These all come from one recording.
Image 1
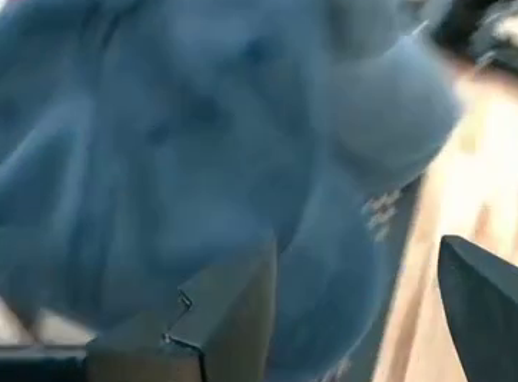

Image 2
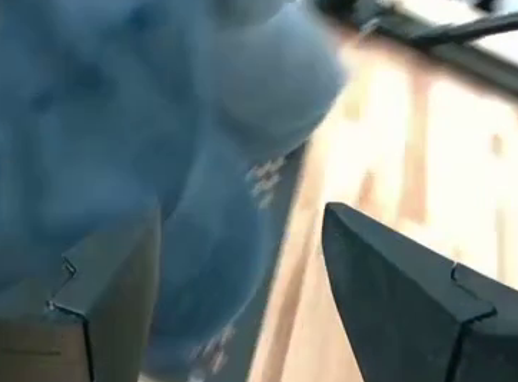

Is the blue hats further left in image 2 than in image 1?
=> Yes.
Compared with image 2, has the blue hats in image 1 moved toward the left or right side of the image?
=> Right.
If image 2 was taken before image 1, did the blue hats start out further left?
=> Yes.
